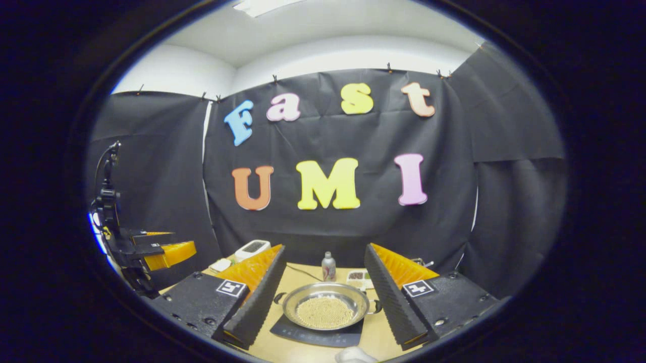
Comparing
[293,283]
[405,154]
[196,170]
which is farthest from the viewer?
[196,170]

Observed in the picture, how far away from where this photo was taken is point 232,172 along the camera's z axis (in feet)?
3.33

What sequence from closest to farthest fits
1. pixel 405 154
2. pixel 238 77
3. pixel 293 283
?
1. pixel 293 283
2. pixel 405 154
3. pixel 238 77

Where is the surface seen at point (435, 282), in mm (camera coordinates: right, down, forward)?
(57, 57, 53)

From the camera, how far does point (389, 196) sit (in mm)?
783

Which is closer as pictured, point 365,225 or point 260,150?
point 365,225

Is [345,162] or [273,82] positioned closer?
[345,162]

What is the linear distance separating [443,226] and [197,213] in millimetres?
1621

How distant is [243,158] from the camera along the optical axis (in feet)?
3.27

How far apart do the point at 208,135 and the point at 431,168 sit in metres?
1.66

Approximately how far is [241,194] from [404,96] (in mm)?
1260

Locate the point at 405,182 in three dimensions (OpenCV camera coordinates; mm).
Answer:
(418, -14, 760)

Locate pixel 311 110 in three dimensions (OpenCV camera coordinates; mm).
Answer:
(-77, -529, 906)

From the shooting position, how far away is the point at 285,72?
1.07m

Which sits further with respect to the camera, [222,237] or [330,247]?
[222,237]

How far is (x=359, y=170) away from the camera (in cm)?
83.1

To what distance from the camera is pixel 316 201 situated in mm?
885

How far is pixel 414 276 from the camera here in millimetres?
72

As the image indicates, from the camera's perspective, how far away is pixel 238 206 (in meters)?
1.00

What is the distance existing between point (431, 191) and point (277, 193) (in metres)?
0.87

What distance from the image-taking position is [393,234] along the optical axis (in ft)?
2.58

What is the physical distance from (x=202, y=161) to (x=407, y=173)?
1435mm

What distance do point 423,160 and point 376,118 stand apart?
1.194 ft
